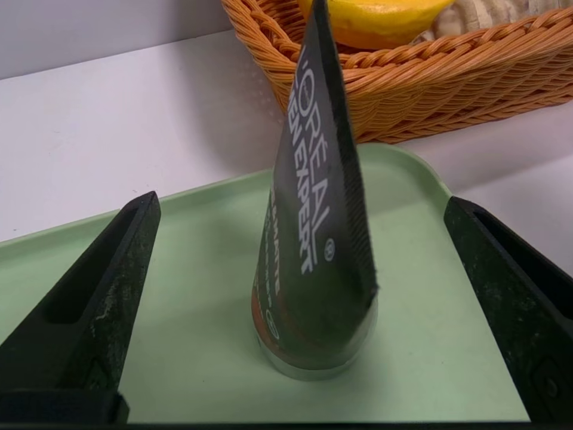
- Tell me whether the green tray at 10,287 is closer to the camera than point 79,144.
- yes
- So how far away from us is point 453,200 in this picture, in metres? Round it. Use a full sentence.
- The distance from the camera to point 453,200 is 0.12 m.
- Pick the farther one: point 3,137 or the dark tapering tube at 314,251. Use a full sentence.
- Given point 3,137 and the dark tapering tube at 314,251, the farther one from the lens is point 3,137.
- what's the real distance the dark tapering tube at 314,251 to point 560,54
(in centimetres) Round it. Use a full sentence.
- The dark tapering tube at 314,251 and point 560,54 sit about 20 cm from each other.
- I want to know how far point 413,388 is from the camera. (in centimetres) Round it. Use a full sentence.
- Measured from the camera, point 413,388 is 16 cm away.
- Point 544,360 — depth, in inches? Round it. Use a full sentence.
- From the lens, point 544,360 is about 3 in away.
